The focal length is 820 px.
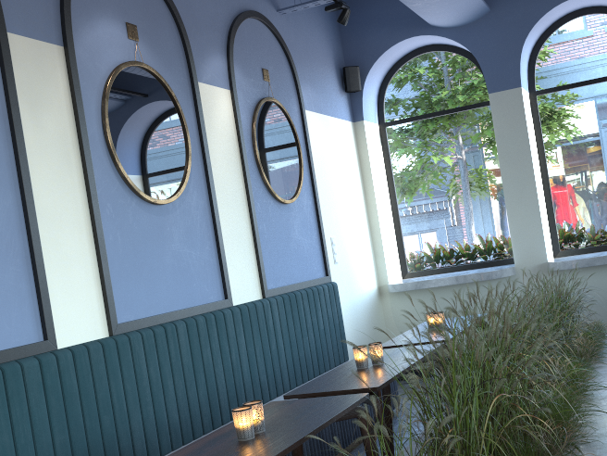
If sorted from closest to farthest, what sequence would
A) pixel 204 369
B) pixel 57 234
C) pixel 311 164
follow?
pixel 57 234
pixel 204 369
pixel 311 164

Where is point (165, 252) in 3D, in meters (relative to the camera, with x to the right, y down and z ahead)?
(-0.82, 0.15, 4.96)

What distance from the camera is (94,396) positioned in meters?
4.07

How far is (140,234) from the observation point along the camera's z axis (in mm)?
4762

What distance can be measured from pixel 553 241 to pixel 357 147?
2.20 metres

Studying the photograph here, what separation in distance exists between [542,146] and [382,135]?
170 cm

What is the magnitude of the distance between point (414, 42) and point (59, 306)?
5356mm

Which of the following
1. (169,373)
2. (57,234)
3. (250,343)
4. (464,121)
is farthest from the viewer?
(464,121)

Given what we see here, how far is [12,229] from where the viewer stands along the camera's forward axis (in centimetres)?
387

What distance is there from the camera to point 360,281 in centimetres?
789

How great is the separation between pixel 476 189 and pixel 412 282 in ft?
4.25

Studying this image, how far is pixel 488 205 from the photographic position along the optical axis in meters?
8.38

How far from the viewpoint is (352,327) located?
751 cm

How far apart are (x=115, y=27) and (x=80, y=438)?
2.35 metres

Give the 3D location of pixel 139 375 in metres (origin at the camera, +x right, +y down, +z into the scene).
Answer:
(-0.87, 0.78, 4.41)

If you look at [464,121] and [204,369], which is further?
[464,121]

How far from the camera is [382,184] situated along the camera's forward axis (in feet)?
28.3

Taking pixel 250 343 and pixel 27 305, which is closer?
pixel 27 305

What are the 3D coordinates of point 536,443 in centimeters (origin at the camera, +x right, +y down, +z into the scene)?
(82, 76, 283)

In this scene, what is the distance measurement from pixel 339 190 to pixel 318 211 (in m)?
0.67

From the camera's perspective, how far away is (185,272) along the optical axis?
512 cm

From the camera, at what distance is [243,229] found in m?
5.90

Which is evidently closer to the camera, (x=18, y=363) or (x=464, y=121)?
(x=18, y=363)
